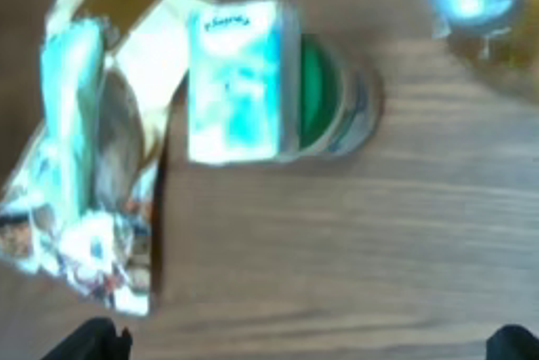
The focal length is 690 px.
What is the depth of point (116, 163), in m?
0.449
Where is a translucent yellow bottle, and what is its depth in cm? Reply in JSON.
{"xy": [514, 34], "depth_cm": 24.1}
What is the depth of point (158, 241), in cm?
47.4
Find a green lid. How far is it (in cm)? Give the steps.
Location: (318, 68)
Endpoints: (319, 138), (321, 47)
Apparent span = √((321 - 319)² + (138 - 47)²) = 91 px
Actual span ≈ 4.6 cm
Depth = focal length × actual span / apparent span = 690 × 4.6 / 91 = 34.9 cm
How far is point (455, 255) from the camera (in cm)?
38.1
